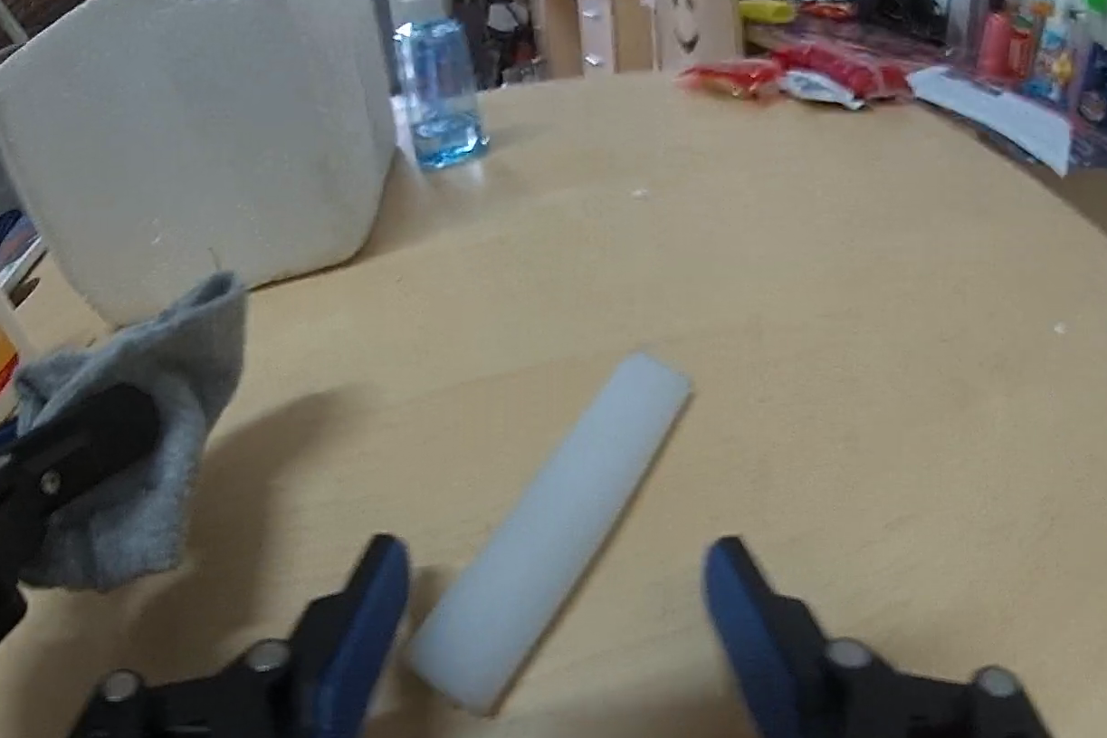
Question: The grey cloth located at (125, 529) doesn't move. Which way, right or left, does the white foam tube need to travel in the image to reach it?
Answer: left

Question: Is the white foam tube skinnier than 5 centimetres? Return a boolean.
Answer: true

